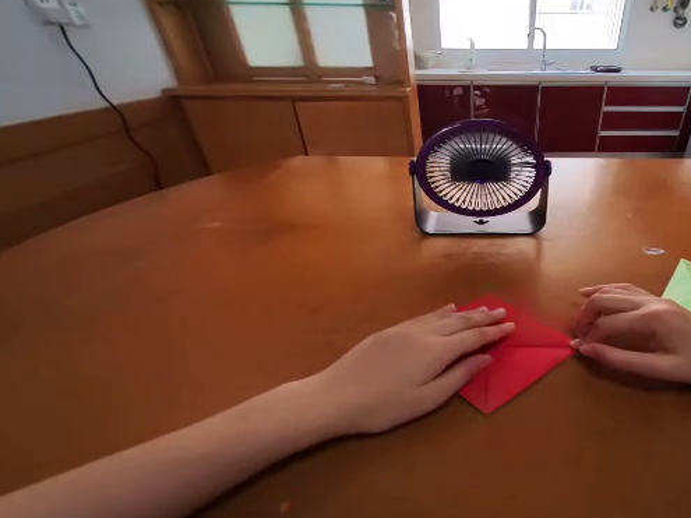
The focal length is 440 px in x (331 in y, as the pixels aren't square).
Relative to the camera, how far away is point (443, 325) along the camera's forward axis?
32.0cm

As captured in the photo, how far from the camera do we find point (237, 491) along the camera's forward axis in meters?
0.270

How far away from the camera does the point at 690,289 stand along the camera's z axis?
349mm

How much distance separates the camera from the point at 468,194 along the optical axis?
0.506 meters

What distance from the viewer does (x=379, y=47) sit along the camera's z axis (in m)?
1.775

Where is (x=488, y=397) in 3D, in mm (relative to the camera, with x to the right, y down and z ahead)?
(95, 125, 291)

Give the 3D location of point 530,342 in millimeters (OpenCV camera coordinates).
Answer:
(141, 89, 326)

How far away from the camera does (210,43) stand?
1.967m

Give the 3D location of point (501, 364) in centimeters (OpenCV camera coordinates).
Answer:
(11.2, 10.3, 31.2)

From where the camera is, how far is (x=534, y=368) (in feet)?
1.000

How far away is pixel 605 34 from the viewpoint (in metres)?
2.664

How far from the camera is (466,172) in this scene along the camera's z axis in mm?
501
